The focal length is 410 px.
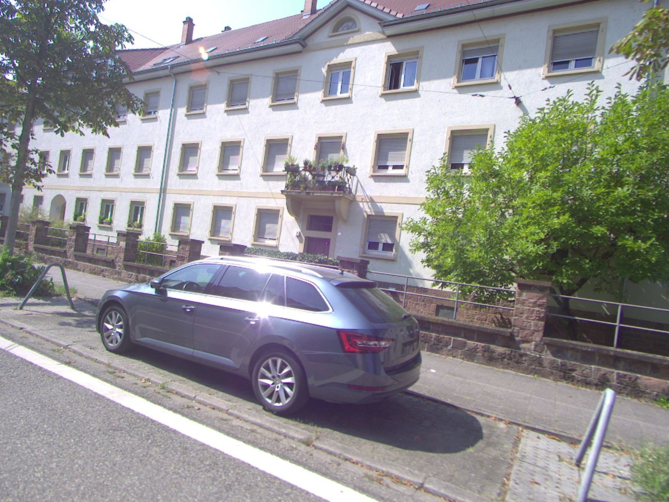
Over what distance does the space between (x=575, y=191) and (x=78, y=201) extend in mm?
26750

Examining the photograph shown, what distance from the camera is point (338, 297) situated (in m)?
4.14

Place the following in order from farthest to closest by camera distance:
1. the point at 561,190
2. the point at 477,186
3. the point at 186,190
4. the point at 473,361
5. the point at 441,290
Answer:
the point at 186,190
the point at 441,290
the point at 477,186
the point at 561,190
the point at 473,361

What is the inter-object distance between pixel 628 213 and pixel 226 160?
1600 centimetres

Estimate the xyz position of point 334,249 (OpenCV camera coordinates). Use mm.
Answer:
(-7, -64, 16230)

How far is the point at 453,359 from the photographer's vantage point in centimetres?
782

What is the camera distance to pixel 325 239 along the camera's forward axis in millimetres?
16703

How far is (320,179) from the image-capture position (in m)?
17.0

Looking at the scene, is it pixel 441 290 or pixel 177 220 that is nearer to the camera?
pixel 441 290

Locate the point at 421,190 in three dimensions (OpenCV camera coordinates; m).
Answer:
(3.04, -2.07, 14.88)

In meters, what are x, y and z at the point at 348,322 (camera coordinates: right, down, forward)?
(0.13, 0.66, 3.98)

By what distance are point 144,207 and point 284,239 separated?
968 centimetres

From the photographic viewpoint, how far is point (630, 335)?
38.6 ft

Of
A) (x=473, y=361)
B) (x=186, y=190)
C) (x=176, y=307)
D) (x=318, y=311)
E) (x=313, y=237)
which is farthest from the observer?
(x=186, y=190)

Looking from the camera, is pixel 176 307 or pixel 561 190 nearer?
pixel 176 307

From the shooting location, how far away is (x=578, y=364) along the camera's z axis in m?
7.05

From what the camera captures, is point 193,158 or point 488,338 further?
point 193,158

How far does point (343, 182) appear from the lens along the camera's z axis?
15703 mm

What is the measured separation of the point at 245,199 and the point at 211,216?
2150 millimetres

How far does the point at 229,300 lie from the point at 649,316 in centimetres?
1201

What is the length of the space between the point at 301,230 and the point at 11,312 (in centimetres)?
1106

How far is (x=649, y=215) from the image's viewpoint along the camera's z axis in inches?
331

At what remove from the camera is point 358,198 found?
1593cm
